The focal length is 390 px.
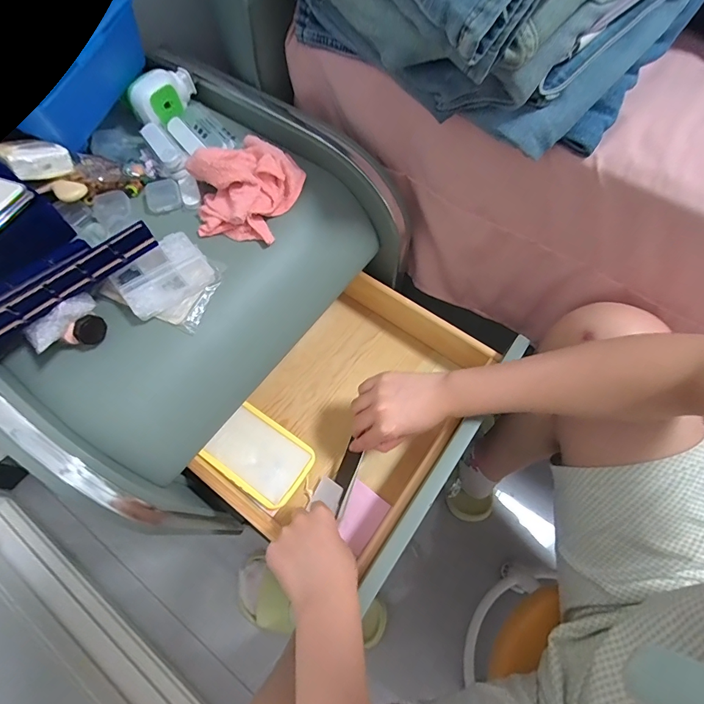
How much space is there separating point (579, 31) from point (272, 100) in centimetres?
33.2

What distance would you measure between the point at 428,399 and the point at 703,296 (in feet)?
0.928

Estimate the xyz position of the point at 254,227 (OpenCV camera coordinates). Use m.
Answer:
(-0.102, -0.130, 0.403)

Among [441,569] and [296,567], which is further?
[441,569]

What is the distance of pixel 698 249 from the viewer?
0.351 m

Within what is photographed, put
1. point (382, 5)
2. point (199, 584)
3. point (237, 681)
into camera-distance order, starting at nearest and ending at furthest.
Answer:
point (382, 5) → point (237, 681) → point (199, 584)

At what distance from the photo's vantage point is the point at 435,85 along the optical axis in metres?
0.341

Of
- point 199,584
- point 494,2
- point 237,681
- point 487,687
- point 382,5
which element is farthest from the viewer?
point 199,584

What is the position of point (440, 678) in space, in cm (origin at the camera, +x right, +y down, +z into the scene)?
(14.5, 53.2, 63.2)

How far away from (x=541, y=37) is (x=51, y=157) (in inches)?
17.46

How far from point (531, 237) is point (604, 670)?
0.403m

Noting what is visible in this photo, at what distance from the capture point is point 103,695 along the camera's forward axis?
57.0cm

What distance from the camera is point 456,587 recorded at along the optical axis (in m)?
0.713

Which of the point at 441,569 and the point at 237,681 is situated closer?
the point at 237,681

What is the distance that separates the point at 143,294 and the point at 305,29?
0.331m

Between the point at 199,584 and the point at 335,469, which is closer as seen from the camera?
the point at 335,469

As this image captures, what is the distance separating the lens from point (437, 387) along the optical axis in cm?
40.7

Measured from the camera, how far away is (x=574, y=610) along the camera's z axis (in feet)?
1.455

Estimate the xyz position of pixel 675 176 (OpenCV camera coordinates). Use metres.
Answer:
(0.275, -0.149, 0.330)

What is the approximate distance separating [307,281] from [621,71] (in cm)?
34.3

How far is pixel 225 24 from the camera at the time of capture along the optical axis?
45.5 cm

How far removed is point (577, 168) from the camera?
1.179 feet

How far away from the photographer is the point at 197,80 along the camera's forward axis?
0.488 meters
